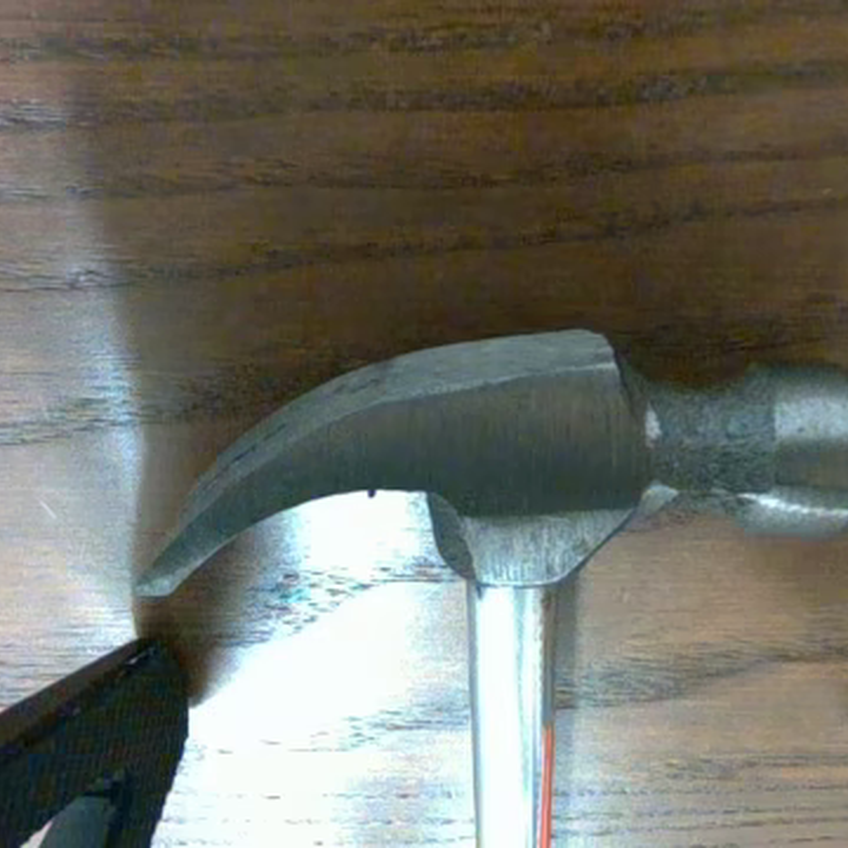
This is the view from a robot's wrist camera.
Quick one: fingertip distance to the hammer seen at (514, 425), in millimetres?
about 46 mm
